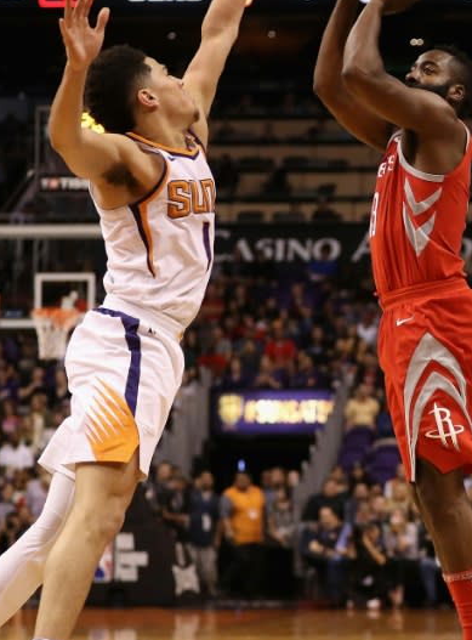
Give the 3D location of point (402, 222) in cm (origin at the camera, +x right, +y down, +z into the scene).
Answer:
(59, -35, 549)

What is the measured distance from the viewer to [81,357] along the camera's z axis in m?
5.07

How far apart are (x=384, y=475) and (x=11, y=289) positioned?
15.6 feet

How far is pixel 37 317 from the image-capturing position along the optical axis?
1657 centimetres

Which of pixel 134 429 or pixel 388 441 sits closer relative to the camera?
pixel 134 429

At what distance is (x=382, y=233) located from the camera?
5555mm

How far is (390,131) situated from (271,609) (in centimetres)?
1016

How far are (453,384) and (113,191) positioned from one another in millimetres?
1387

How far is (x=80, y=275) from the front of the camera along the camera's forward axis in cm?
1736

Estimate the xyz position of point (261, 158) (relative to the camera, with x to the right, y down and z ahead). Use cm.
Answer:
(43, -273, 2595)

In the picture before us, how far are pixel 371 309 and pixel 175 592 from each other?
21.3 feet

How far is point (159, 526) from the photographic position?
614 inches

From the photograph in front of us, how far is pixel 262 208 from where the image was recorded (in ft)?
82.1

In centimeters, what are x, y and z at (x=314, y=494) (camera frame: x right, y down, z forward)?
(87, 192, 1684)

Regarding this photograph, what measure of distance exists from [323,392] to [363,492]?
11.4ft

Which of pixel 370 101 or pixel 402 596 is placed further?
pixel 402 596

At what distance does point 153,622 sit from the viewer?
13.6m

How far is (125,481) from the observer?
4.90 meters

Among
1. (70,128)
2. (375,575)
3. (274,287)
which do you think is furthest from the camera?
(274,287)

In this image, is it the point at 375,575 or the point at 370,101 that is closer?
the point at 370,101

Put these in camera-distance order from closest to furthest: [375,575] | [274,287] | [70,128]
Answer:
[70,128]
[375,575]
[274,287]

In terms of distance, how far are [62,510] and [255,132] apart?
22.1 metres

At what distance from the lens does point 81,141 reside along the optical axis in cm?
474
